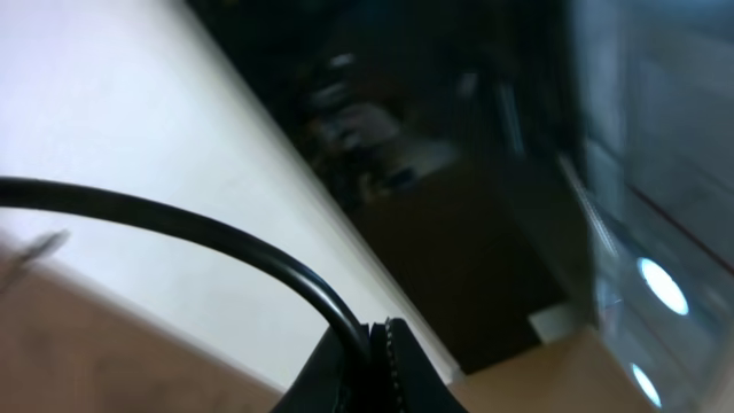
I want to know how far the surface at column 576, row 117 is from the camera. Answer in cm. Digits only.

145.0

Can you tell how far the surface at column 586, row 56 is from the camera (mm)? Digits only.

1342

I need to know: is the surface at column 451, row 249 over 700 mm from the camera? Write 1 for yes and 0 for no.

1

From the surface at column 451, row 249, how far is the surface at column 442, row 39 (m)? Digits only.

0.740

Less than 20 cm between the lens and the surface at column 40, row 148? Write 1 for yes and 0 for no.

0

